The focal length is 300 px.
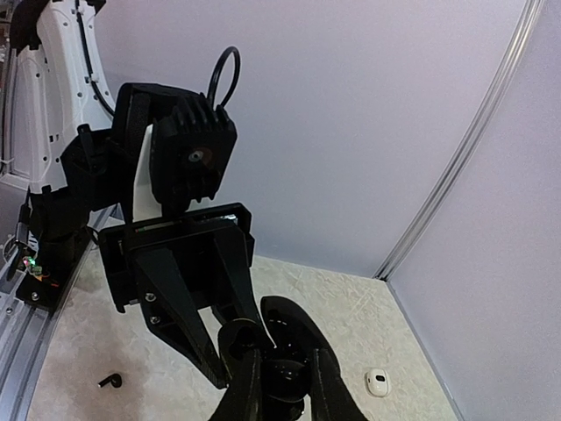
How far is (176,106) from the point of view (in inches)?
4.76

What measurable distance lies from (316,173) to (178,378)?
47.0 cm

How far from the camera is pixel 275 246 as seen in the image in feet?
2.34

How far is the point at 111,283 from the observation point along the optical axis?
16.4cm

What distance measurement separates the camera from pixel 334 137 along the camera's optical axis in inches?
23.41

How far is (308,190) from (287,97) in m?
0.21

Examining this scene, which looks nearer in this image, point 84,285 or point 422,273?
point 84,285

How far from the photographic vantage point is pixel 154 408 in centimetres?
28.9

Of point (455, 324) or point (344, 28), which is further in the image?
point (455, 324)

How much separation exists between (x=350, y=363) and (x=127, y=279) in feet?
1.47

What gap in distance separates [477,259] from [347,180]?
0.35 metres

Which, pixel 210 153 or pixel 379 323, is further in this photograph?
pixel 379 323

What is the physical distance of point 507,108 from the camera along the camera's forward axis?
0.55m

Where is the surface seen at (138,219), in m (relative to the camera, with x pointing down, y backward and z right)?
(0.006, -0.172, -0.090)

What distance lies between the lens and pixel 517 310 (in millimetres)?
429

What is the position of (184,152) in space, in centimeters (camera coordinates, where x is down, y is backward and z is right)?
(-2.5, -12.4, -4.2)

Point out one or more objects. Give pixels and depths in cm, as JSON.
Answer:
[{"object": "white earbud", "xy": [378, 382], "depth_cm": 43.3}]

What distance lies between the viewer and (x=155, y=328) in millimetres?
162
